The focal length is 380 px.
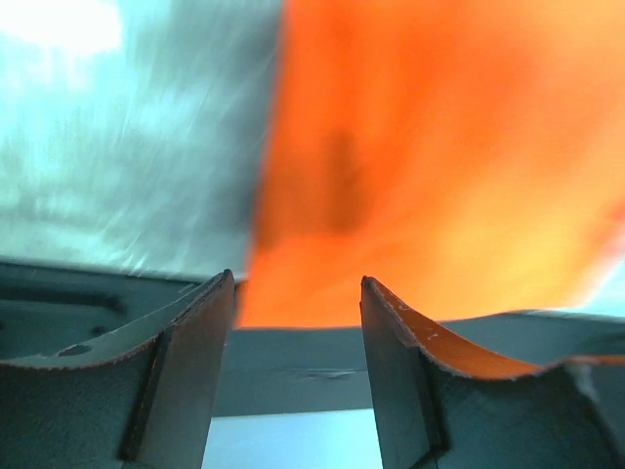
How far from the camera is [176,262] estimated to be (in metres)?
0.179

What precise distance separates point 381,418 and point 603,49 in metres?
0.176

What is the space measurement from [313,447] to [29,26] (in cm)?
34.3

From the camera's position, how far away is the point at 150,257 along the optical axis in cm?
17.4

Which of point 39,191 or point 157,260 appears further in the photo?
point 157,260

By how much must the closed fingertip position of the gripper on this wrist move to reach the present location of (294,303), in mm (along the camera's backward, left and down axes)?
(-60, 3, 19)

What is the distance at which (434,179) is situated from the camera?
0.182 m

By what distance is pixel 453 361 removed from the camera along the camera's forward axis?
0.229 feet

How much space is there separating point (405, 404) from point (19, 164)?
150 millimetres

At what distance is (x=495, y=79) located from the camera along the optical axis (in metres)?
0.158

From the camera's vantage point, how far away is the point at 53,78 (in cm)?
12.2

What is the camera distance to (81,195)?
148mm

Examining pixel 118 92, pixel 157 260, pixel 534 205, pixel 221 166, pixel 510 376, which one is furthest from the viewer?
pixel 534 205

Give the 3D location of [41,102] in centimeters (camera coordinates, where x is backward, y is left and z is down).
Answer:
(-12.5, 8.9, -4.5)

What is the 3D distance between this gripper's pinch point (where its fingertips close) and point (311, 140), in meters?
0.057

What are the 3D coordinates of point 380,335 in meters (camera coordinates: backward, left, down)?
(-0.109, -0.020, 0.028)

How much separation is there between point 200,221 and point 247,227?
2.1 cm

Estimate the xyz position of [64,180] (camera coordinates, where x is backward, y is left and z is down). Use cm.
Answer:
(-14.3, 9.3, -2.1)

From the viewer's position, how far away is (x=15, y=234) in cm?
15.2

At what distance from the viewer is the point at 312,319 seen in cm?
22.0

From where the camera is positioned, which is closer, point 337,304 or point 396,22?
point 396,22

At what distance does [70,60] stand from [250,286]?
121mm

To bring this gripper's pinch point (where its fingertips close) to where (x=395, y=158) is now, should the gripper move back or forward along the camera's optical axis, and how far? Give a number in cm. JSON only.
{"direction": "forward", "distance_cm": 1.9}

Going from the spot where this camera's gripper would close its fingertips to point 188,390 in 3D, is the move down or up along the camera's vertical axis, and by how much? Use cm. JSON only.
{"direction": "down", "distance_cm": 2.2}

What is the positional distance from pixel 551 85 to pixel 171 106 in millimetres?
160

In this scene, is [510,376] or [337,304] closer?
[510,376]

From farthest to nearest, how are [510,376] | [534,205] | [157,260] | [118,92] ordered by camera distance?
[534,205]
[157,260]
[118,92]
[510,376]
